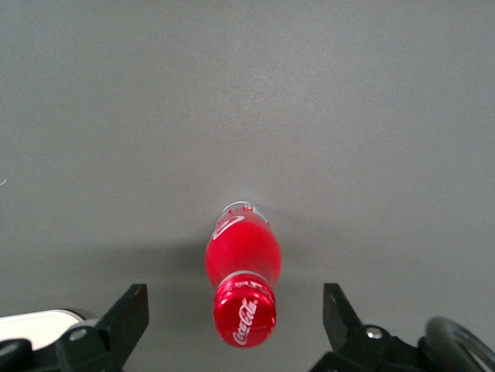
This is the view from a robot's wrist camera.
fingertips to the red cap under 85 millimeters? Yes
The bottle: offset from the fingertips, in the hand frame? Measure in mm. Right 6 millimeters / up 16 millimeters / back 3 millimeters
